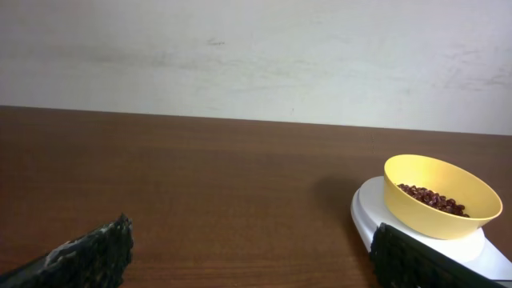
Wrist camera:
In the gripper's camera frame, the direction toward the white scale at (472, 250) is down.
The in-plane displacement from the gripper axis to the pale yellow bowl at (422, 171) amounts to 23.1 cm to the right and 12.0 cm down.
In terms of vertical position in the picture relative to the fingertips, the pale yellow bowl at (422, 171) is further up.
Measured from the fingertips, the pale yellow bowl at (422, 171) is 35.1 cm away.
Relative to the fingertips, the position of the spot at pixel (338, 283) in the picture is lower.
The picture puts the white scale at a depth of 28.5 cm.
